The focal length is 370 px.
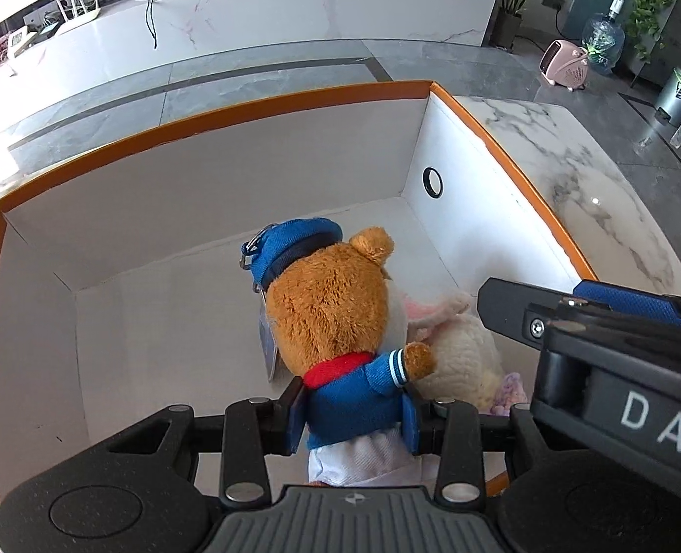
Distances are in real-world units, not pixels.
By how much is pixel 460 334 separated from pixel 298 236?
0.087 metres

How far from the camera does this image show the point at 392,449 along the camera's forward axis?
0.124m

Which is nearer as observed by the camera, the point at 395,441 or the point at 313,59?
the point at 395,441

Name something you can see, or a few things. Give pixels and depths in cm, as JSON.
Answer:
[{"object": "cream crocheted bunny", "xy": [457, 357], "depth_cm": 15.5}, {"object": "orange-rimmed white box", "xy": [204, 180], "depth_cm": 21.4}, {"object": "brown teddy bear", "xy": [334, 323], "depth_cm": 13.3}]

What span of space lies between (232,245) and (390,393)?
7.41 inches

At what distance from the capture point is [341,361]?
131 mm

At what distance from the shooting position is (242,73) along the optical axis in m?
1.138

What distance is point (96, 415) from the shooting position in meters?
0.195

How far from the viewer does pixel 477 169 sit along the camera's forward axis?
8.16 inches

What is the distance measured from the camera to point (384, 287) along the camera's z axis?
143mm

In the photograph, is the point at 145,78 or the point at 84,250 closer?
the point at 84,250

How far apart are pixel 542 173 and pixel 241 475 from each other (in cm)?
41.1

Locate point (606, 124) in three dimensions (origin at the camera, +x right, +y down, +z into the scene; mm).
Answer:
(1221, -734, 1269)

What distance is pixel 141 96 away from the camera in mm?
1071

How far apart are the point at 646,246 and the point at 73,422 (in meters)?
0.561

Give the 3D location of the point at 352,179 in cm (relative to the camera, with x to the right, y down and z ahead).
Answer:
(0.9, -7.2, 26.8)

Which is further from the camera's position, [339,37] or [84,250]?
[339,37]

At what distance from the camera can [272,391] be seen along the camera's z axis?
0.217m
